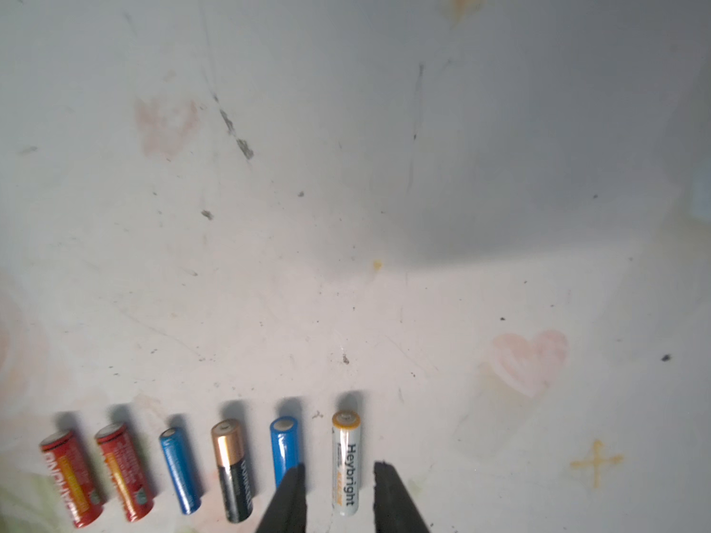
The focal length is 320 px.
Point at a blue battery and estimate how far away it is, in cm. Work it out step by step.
Pixel: (173, 437)
Endpoints: (169, 429), (190, 513)
Size in the image = √((190 − 169)² + (513 − 429)²) = 87 px
Real size ≈ 4.6 cm
Distance from the camera = focal length × real size ÷ size in the image = 320 × 4.6 ÷ 87 = 16.9 cm
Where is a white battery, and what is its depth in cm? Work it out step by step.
Pixel: (348, 431)
Endpoints: (346, 410), (346, 515)
Size in the image = 515 − 410 = 105 px
Real size ≈ 5.2 cm
Distance from the camera = focal length × real size ÷ size in the image = 320 × 5.2 ÷ 105 = 15.8 cm
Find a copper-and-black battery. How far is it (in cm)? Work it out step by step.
Pixel: (227, 431)
Endpoints: (224, 420), (241, 521)
Size in the image = √((241 − 224)² + (521 − 420)²) = 102 px
Real size ≈ 5.1 cm
Distance from the camera = focal length × real size ÷ size in the image = 320 × 5.1 ÷ 102 = 16.0 cm
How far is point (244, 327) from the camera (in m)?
0.16
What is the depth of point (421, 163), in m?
0.14
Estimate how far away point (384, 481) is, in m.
0.08
